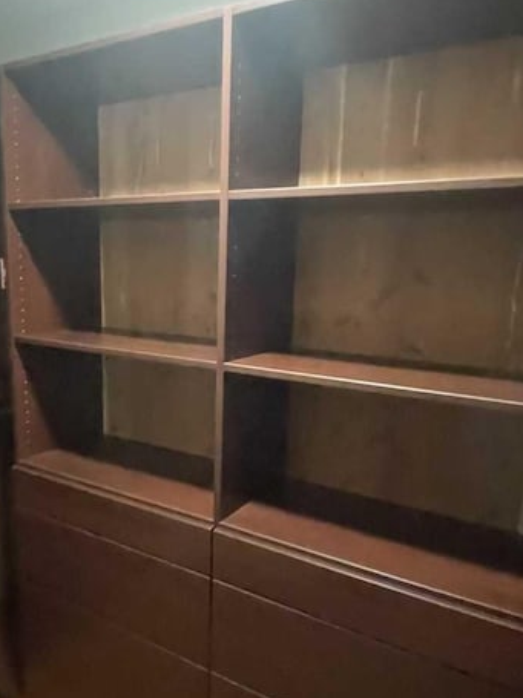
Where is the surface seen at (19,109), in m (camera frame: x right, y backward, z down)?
(-0.75, -1.68, -0.74)

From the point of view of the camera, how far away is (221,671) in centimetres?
140

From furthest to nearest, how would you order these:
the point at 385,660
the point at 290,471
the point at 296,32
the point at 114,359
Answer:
the point at 114,359 → the point at 290,471 → the point at 296,32 → the point at 385,660

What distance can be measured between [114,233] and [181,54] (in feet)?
2.08

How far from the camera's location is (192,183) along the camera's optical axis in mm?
1744

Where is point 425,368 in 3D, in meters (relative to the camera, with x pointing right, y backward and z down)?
(0.42, -1.40, 0.05)

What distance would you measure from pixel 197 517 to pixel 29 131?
1.30 m

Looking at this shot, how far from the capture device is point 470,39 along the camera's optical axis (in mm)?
1321

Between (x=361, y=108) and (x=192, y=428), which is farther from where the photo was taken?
(x=192, y=428)

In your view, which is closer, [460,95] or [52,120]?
[460,95]

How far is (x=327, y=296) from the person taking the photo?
156 cm

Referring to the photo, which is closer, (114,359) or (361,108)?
(361,108)

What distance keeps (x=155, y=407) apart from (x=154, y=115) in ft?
3.22

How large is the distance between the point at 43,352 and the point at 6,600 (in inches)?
54.6

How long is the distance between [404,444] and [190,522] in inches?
24.2

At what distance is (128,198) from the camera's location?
1.47m

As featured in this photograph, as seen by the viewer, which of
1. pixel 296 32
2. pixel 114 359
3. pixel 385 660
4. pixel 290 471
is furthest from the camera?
pixel 114 359

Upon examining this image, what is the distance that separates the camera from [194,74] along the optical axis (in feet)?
5.55

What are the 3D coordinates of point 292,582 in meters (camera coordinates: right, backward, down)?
(0.07, -1.28, 0.56)

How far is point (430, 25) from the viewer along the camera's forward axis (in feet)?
4.31

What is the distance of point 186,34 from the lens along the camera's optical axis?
137 cm

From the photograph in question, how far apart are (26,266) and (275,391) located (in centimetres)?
91

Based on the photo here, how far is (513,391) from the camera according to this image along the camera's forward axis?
3.76 ft
